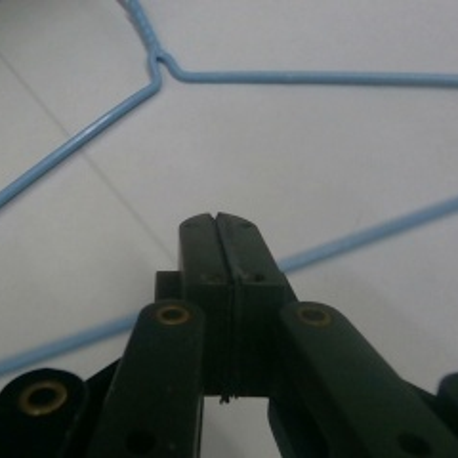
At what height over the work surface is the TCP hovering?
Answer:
approximately 4.2 centimeters
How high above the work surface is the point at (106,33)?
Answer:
approximately 0.0 centimeters
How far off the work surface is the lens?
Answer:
approximately 14.8 centimeters
